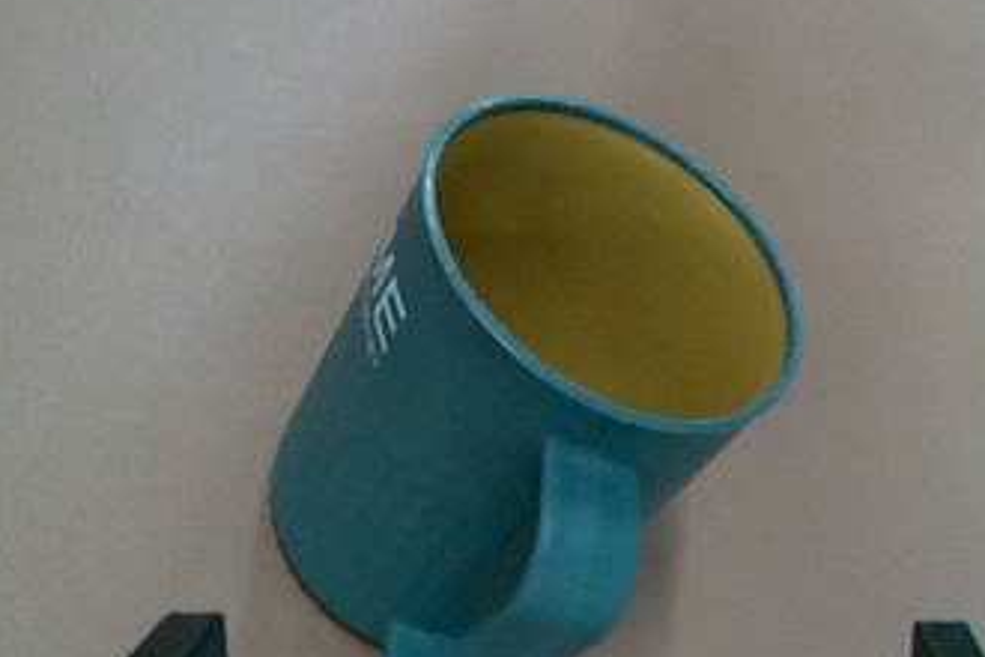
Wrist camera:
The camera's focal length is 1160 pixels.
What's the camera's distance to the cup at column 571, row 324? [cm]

26.2 cm.

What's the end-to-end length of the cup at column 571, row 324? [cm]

11.8 cm.

